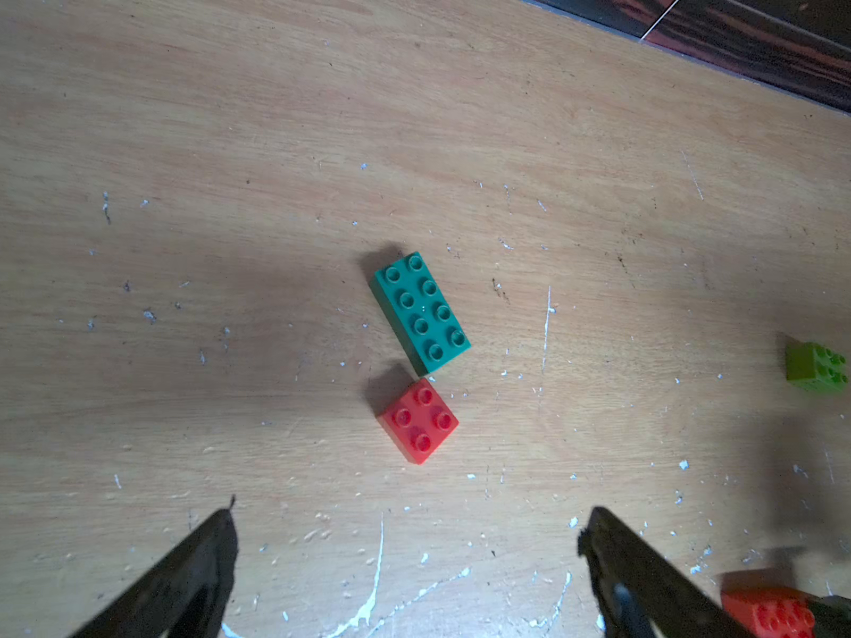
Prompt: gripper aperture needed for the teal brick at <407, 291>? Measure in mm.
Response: 36 millimetres

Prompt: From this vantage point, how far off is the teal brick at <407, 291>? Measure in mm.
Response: It's 214 millimetres away.

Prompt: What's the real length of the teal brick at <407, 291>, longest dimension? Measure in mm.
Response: It's about 63 millimetres long.

